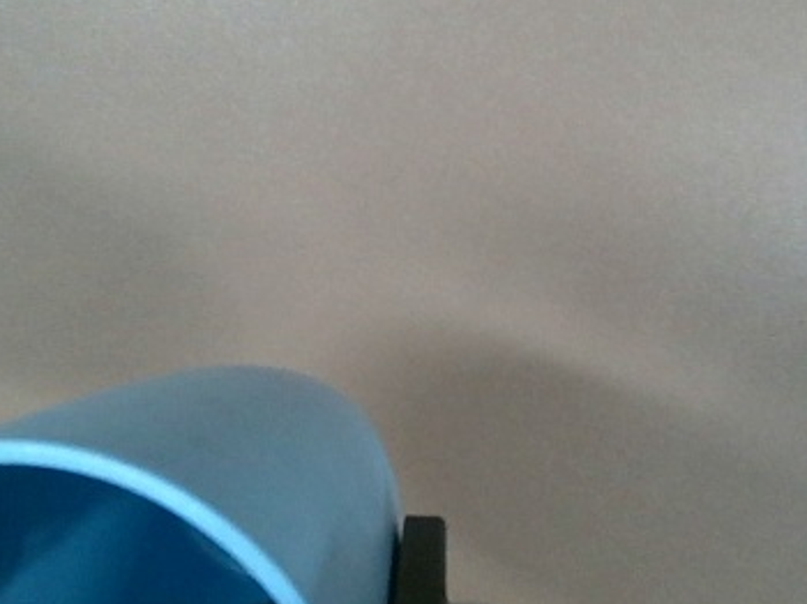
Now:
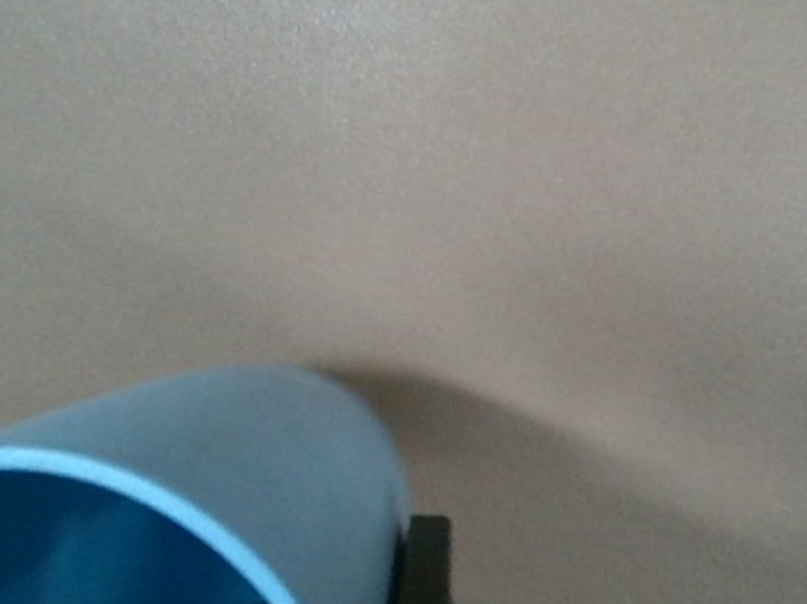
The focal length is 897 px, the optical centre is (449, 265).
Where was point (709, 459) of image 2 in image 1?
[542, 365]
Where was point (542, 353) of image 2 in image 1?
[421, 295]
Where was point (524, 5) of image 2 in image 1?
[399, 41]
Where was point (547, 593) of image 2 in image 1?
[431, 469]
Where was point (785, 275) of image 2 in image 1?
[590, 232]
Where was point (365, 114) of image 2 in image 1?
[282, 122]
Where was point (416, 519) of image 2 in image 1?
on the gripper
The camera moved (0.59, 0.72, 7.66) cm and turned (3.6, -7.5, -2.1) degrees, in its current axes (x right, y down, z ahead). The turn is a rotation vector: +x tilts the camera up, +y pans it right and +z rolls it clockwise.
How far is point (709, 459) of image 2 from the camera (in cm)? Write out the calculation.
In image 1: (542, 365)
Lens distortion: small
With the camera's turn undone = (542, 365) rotated by (-3.6, 7.5, 2.1) degrees = (660, 431)
Parallax in x = 660 - 709 = -49 px
Pixels from centre = 660 - 449 = 211 px
Depth = (focal length * move right - pixels from centre * move ahead) / parallax = (897 * 0.59 - 211 * 7.66) / (-49) = (529.23 - 1616.26) / (-49) = -1087.03 / (-49) = 22.2 cm
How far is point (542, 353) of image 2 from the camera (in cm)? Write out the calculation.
In image 1: (421, 295)
Lens distortion: small
With the camera's turn undone = (421, 295) rotated by (-3.6, 7.5, 2.1) degrees = (537, 353)
Parallax in x = 537 - 542 = -5 px, too small to triangulate
Estimated depth ≈ 21.4 cm
